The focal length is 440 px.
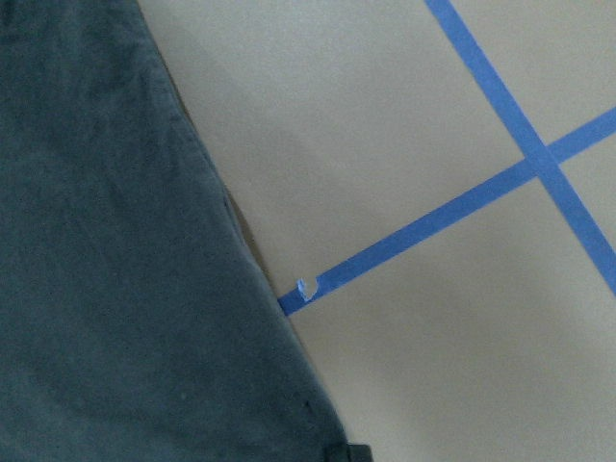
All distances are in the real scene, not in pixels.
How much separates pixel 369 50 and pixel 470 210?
9.4cm

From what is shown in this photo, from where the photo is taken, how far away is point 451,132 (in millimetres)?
213

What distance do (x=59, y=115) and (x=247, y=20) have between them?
11.2 centimetres

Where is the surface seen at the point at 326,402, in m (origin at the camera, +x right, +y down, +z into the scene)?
(0.008, 0.075, 0.193)

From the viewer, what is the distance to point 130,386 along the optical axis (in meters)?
0.22

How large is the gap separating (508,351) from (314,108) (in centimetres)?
14.9

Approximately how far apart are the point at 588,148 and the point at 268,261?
15.9 cm

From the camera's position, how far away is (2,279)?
0.23 m

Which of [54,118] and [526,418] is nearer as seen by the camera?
[526,418]

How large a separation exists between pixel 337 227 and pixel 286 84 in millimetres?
79

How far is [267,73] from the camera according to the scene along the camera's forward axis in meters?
0.23

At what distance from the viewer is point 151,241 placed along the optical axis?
0.733 feet

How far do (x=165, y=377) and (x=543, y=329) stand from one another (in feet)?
0.59

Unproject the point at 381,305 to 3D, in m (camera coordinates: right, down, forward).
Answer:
(0.035, 0.036, 0.214)

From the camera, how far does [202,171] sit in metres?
0.22

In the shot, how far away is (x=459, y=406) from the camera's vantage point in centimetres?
20.5

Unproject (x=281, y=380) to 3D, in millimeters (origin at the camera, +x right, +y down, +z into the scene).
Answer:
(-13, 69, 203)

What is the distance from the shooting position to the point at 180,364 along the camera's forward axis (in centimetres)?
21.6

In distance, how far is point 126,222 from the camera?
0.23 metres

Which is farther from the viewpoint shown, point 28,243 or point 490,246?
point 28,243

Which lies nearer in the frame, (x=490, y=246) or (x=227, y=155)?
(x=490, y=246)
